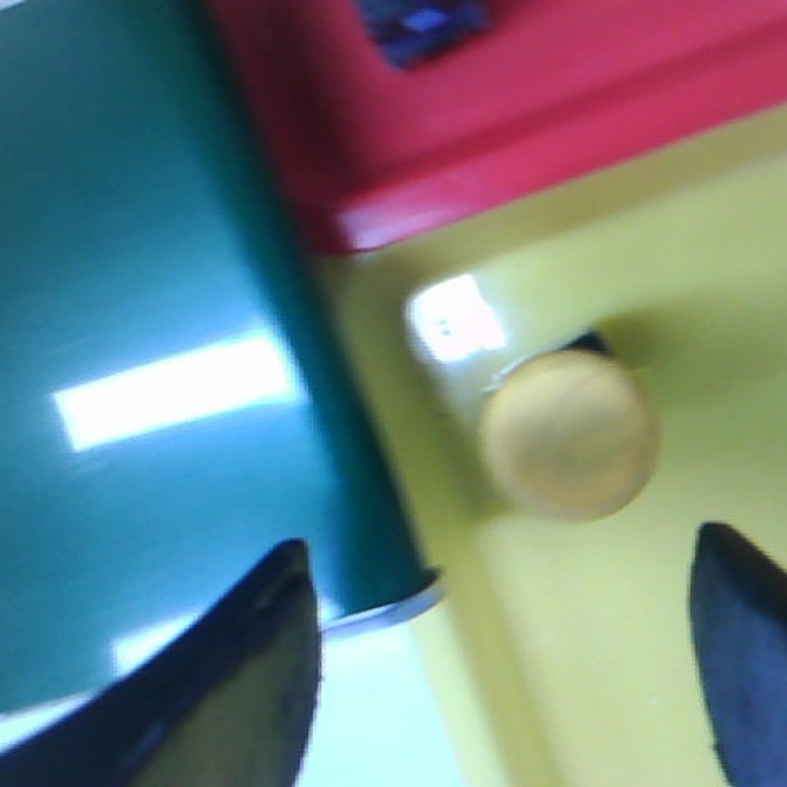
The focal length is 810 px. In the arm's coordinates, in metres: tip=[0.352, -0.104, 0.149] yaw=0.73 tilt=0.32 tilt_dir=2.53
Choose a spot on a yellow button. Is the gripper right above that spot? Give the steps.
Yellow button: at (568, 430)
Spot straight below the gripper: (532, 510)
Error right in the picture ≈ 0.008 m
Error up in the picture ≈ 0.018 m
Picture right, in the arm's axes = (cos(yaw), sin(yaw)) = (cos(0.73), sin(0.73)) = (0.745, 0.667)
Picture up, in the arm's axes = (-sin(yaw), cos(yaw)) = (-0.667, 0.745)
Move = error right × picture right + error up × picture up = 0.008 × (0.745, 0.667) + 0.018 × (-0.667, 0.745) = (-0.006, 0.019) m
Goal = tip + move = (0.352, -0.104) + (-0.006, 0.019) = (0.346, -0.085) m
Distance to move = √((-0.006)² + 0.019²) = 0.01992 m
Lined up (within 0.02 m)? 0.01992 < 0.02, so yes
